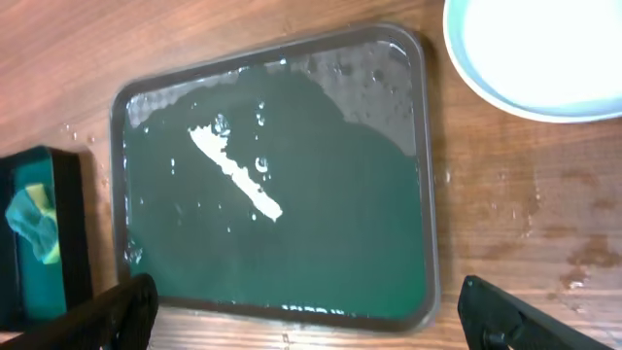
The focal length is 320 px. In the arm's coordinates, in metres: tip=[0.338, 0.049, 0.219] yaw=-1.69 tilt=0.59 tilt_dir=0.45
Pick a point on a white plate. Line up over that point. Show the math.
White plate: at (535, 49)
Going straight down, the gripper lands at: (387, 222)
Error right in the image: about 0.124 m
Error up in the image: about 0.149 m
Image right, in the arm's axes = (cos(yaw), sin(yaw)) = (cos(-1.69), sin(-1.69)) = (-0.119, -0.993)
Image up, in the arm's axes = (-sin(yaw), cos(yaw)) = (0.993, -0.119)
Move = error right * image right + error up * image up = 0.124 * (-0.119, -0.993) + 0.149 * (0.993, -0.119) = (0.133, -0.141) m
Target = tip + move = (0.338, 0.049) + (0.133, -0.141) = (0.471, -0.092) m
Length of the move = sqrt(0.133^2 + (-0.141)^2) = 0.194 m
Lined up already (within 0.02 m)? 0.194 >= 0.02, so no
